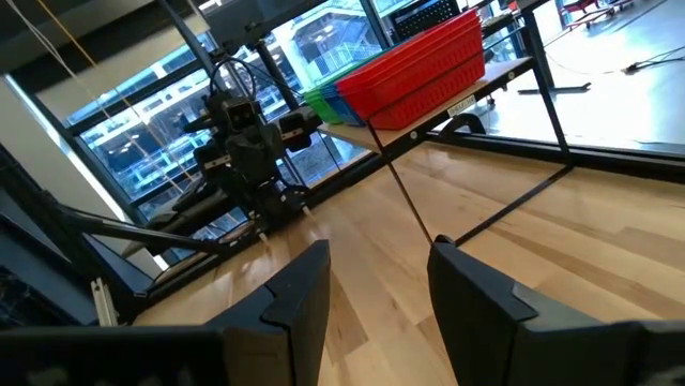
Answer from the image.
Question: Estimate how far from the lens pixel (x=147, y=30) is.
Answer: Close to 119.2 inches.

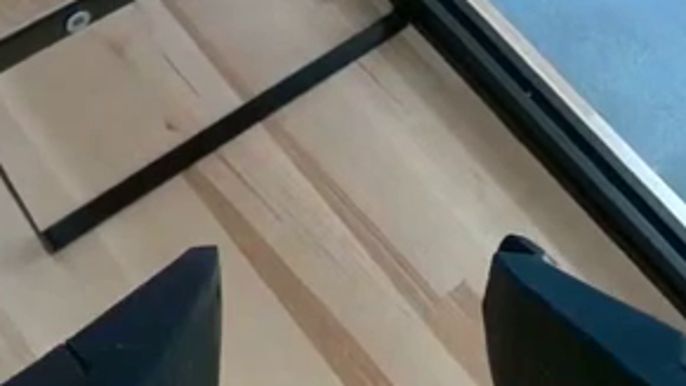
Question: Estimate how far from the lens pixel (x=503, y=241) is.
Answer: Close to 13.9 inches.

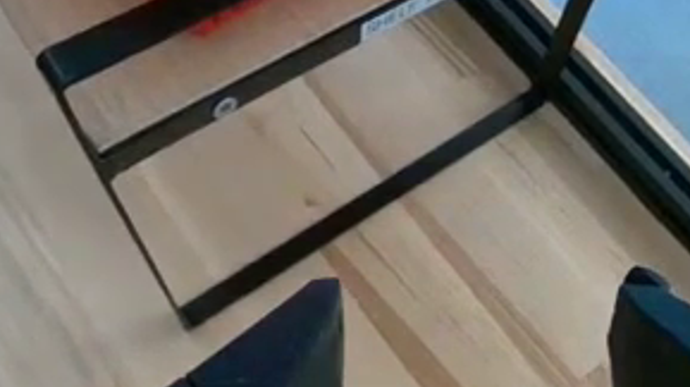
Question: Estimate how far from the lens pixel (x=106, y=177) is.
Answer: Close to 8.0 inches.

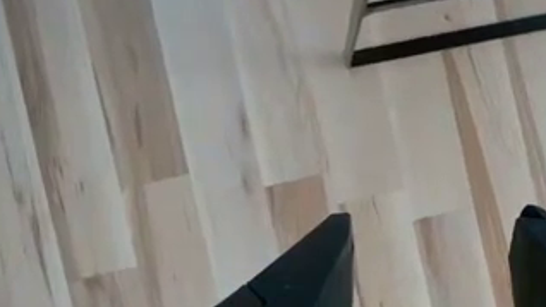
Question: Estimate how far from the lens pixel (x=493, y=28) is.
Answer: Close to 14.2 inches.

